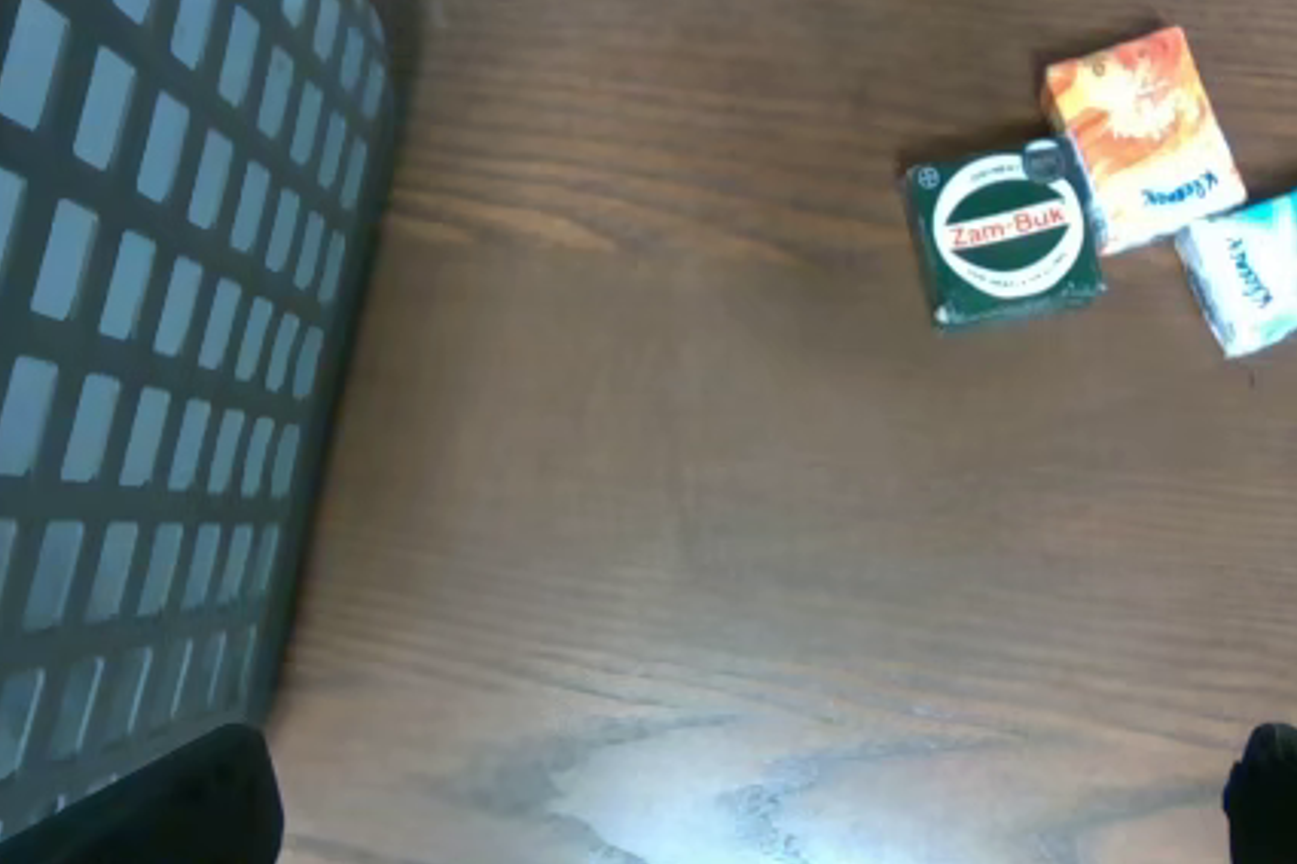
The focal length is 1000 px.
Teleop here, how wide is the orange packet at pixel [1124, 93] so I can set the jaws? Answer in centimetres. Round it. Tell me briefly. The orange packet at pixel [1124, 93] is roughly 5cm across.
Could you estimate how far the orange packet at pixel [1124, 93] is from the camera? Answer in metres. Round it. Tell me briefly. In camera coordinates, the orange packet at pixel [1124, 93] has a depth of 0.37m.
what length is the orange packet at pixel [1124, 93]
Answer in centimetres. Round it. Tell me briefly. The object referred to as the orange packet at pixel [1124, 93] is roughly 7cm long.
